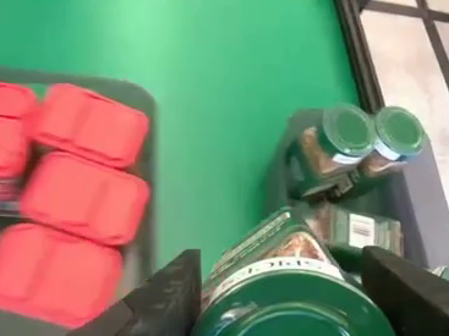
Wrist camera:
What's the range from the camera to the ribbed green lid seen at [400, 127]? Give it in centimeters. about 31.8 centimeters
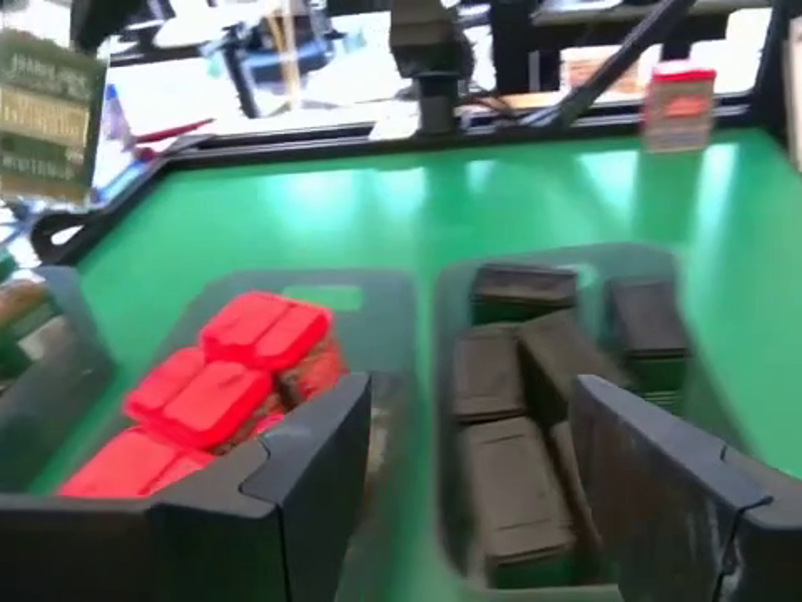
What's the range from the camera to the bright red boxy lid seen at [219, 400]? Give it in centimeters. about 25.6 centimeters
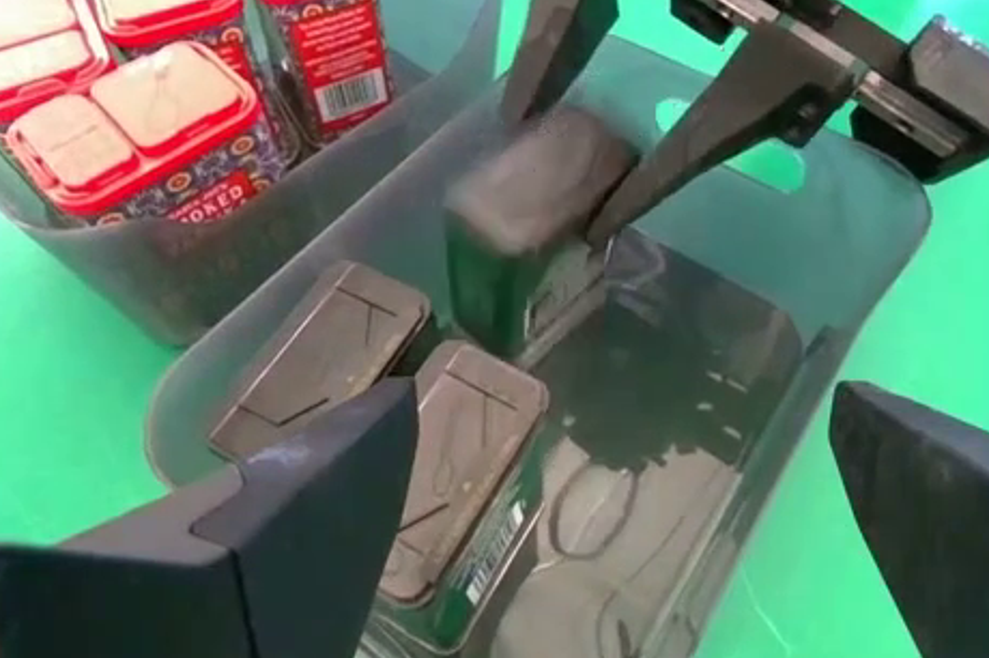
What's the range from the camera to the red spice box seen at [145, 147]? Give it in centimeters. about 20.3 centimeters
